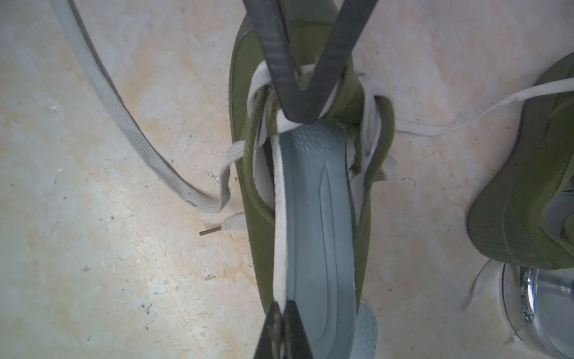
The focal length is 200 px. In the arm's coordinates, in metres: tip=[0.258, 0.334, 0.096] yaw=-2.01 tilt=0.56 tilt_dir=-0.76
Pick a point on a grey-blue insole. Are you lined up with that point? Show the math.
Grey-blue insole: pixel (315, 294)
Where the gripper would land: (284, 303)
Gap right in the image ≈ 0.020 m
Gap up in the image ≈ -0.003 m
Image right, in the arm's axes = (cos(yaw), sin(yaw)) = (cos(-2.01), sin(-2.01)) = (-0.425, -0.905)
Image up, in the arm's axes = (-sin(yaw), cos(yaw)) = (0.905, -0.425)
Move = gap right × image right + gap up × image up = 0.020 × (-0.425, -0.905) + (-0.003) × (0.905, -0.425) = (-0.011, -0.017) m
Goal = tip + move = (0.258, 0.334) + (-0.011, -0.017) = (0.247, 0.317) m
Distance to move = √((-0.011)² + (-0.017)²) = 0.02025 m
Lined up (within 0.02 m)? 0.02025 ≥ 0.02, so no
